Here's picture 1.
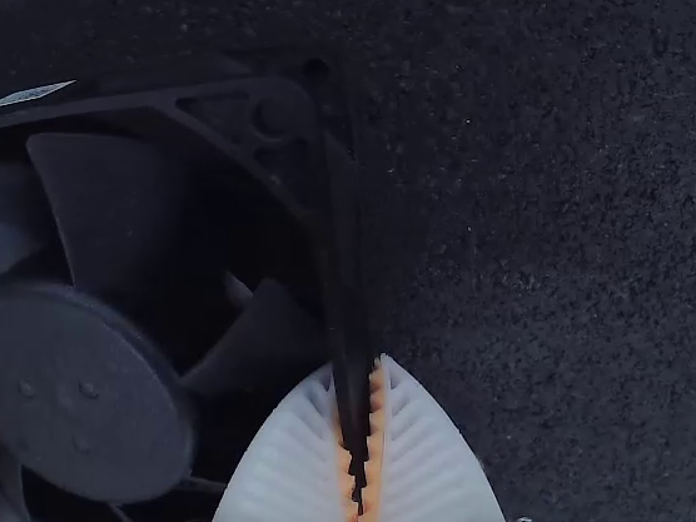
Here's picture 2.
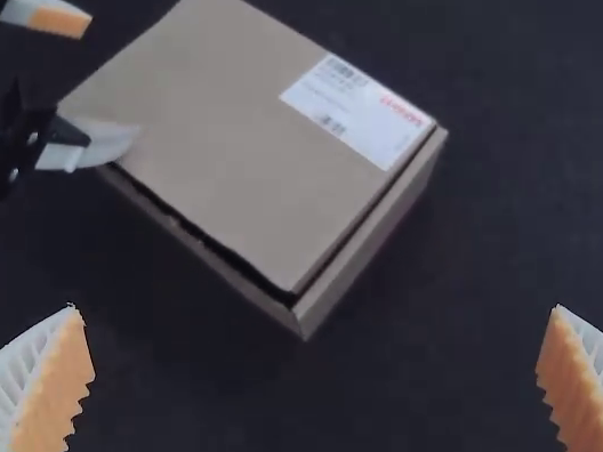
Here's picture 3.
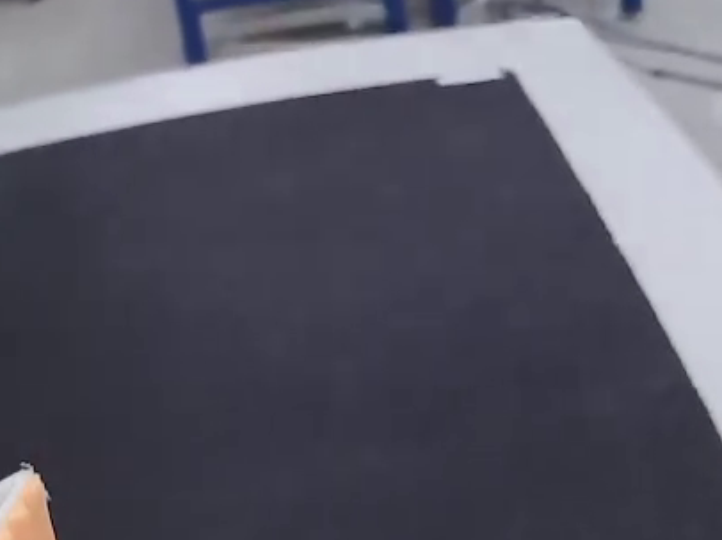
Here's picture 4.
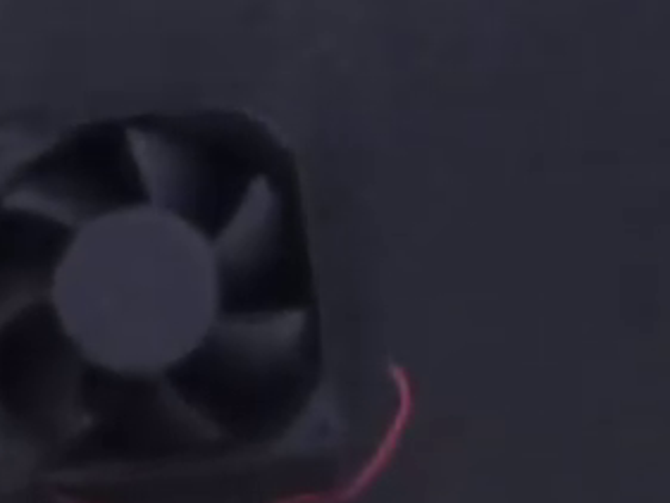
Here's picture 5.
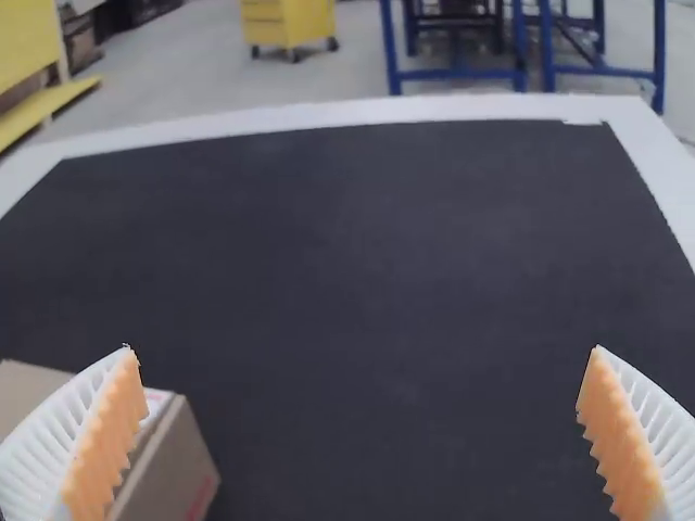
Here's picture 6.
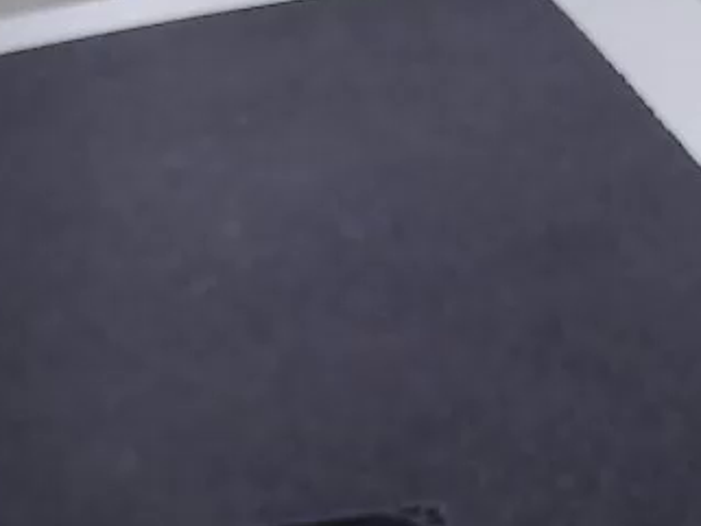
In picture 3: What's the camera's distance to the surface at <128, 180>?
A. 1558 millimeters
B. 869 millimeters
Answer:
B. 869 millimeters
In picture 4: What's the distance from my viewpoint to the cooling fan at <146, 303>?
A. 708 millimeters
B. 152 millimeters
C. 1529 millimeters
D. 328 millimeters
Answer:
D. 328 millimeters
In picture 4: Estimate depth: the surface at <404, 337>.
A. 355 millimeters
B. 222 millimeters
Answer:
A. 355 millimeters
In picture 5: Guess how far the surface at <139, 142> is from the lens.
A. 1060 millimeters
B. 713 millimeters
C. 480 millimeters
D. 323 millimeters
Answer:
A. 1060 millimeters
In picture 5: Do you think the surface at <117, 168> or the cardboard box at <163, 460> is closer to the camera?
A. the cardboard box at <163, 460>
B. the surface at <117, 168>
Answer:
A. the cardboard box at <163, 460>
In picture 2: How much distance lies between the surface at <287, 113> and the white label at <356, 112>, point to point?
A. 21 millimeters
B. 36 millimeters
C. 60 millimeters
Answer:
B. 36 millimeters
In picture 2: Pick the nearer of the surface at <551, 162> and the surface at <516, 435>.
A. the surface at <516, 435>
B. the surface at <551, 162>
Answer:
A. the surface at <516, 435>
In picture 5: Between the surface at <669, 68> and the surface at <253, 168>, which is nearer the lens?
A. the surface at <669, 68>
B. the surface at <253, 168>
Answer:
B. the surface at <253, 168>
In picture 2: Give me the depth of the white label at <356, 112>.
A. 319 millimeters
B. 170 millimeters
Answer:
A. 319 millimeters
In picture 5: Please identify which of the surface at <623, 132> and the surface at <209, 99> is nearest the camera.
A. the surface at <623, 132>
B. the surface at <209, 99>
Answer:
A. the surface at <623, 132>
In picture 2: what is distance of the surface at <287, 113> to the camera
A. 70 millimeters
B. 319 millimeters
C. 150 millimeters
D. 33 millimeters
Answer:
B. 319 millimeters
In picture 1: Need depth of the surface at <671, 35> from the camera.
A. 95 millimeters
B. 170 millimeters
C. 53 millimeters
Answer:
A. 95 millimeters
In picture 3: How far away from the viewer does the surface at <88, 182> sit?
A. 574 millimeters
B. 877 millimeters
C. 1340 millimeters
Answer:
B. 877 millimeters
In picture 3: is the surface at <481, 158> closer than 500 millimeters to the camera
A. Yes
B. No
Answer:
B. No
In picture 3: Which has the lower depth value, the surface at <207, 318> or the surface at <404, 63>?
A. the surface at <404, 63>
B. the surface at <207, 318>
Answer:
B. the surface at <207, 318>
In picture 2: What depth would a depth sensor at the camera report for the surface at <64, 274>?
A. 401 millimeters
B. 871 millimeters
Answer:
A. 401 millimeters
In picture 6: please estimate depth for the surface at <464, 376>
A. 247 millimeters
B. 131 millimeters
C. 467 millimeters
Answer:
C. 467 millimeters
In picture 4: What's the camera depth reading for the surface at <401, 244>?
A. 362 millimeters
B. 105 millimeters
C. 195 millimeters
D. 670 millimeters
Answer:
A. 362 millimeters
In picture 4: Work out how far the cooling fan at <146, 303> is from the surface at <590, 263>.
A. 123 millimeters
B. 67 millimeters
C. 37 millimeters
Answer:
A. 123 millimeters
